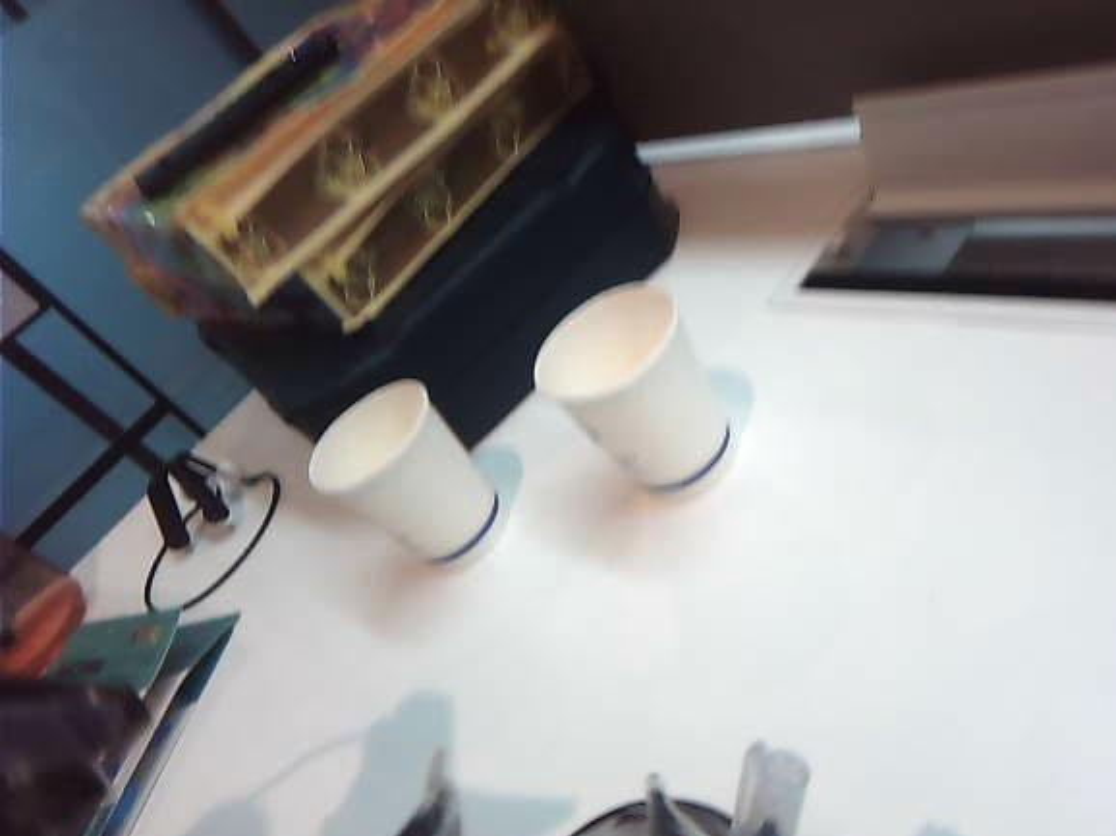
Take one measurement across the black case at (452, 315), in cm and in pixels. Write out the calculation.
Real span ≈ 27.4 cm
Endpoints: (282, 415), (659, 195)
Span in pixels = √((659 - 282)² + (415 - 195)²) = 436 px
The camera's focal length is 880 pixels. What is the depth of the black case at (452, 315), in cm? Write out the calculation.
Distance from the camera = focal length × real span / span in pixels = 880 × 27.4 / 436 = 55.3 cm
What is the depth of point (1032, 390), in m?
0.363
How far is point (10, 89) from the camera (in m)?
2.342
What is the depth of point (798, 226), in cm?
54.1
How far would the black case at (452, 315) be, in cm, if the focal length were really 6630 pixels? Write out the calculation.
Distance from the camera = focal length × real span / span in pixels = 6630 × 27.4 / 436 = 416.7 cm
